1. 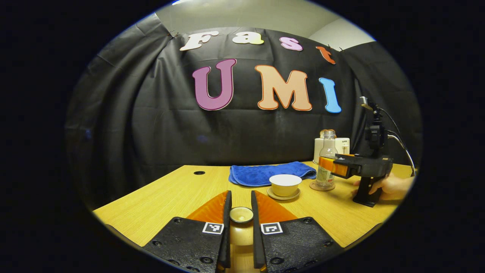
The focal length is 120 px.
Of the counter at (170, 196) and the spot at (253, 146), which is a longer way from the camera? The spot at (253, 146).
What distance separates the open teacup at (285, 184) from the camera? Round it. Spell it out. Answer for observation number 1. Twenty-five centimetres.
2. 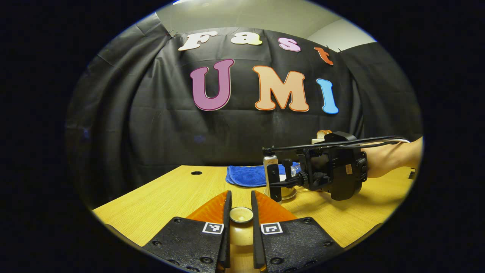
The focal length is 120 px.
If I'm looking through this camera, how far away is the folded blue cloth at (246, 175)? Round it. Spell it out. Forty-one centimetres.
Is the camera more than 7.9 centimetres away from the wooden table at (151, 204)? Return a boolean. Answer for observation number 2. True
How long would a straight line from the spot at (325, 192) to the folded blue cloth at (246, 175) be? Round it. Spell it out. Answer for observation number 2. Twenty-seven centimetres.
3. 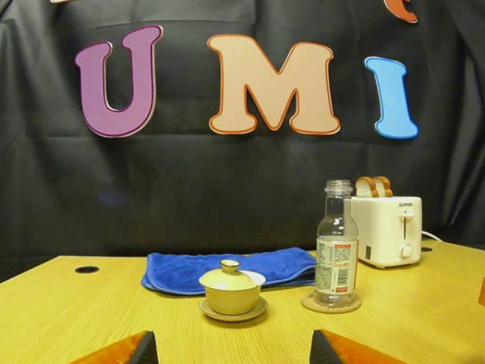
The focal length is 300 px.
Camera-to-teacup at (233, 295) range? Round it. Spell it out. Thirty-two centimetres.
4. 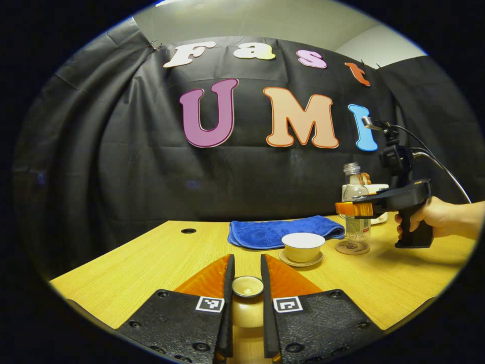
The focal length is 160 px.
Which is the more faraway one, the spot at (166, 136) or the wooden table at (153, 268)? The spot at (166, 136).
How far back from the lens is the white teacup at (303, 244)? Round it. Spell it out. Twenty-six centimetres.
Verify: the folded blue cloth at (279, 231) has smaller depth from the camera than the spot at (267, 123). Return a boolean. True
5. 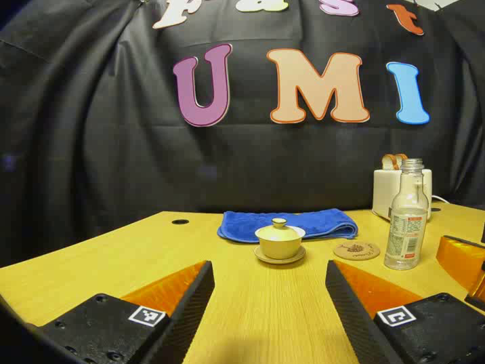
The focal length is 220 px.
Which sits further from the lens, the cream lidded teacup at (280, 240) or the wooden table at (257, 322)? The cream lidded teacup.
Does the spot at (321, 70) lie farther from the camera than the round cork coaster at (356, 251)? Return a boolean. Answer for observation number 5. True
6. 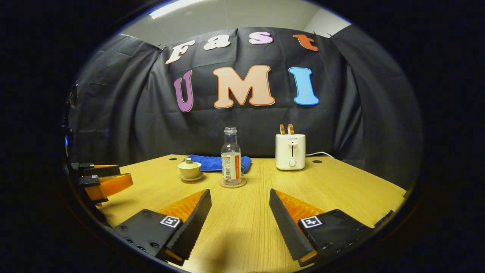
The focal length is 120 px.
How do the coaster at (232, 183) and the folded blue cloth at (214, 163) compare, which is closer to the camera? The coaster.
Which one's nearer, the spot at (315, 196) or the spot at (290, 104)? The spot at (315, 196).
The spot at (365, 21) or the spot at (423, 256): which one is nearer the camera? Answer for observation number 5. The spot at (423, 256).
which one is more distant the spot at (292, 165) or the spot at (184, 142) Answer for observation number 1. The spot at (184, 142).
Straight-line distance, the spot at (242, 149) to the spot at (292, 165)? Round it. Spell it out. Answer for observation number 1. Twenty-seven centimetres.
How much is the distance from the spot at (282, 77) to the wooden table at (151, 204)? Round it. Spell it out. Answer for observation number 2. Eighty-seven centimetres.
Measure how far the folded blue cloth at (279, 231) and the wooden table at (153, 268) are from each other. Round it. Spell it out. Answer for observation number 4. Thirty-two centimetres.
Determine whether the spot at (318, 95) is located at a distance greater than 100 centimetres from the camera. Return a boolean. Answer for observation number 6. False
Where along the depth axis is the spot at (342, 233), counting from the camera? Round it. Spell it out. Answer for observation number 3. Thirty-seven centimetres.
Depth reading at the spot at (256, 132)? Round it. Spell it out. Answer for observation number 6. Sixty-eight centimetres.
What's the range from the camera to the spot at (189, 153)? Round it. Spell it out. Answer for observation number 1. Sixty-one centimetres.
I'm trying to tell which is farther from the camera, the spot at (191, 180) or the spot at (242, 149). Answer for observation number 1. The spot at (242, 149).
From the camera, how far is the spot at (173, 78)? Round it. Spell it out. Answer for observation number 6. Seventy-two centimetres.
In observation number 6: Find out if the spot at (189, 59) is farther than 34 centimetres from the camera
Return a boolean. True
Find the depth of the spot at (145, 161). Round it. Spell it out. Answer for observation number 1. Fifty-two centimetres.
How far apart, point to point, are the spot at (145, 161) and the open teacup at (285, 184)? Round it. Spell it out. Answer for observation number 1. Seventy-one centimetres.
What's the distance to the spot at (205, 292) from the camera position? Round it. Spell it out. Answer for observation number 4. Seven centimetres.
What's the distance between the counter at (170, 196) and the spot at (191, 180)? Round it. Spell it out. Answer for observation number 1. Sixteen centimetres.
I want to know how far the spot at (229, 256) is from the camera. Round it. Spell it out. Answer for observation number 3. Fifty-six centimetres.
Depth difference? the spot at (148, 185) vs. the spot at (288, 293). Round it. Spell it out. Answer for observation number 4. Fifty-three centimetres.
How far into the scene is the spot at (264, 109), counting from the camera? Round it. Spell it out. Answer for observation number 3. Seventy-one centimetres.
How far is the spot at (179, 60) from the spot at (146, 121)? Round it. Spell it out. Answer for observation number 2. Fifty centimetres.
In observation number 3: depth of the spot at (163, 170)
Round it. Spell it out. Sixty-eight centimetres.
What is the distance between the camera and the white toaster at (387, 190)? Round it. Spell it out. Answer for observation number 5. Fifty-one centimetres.
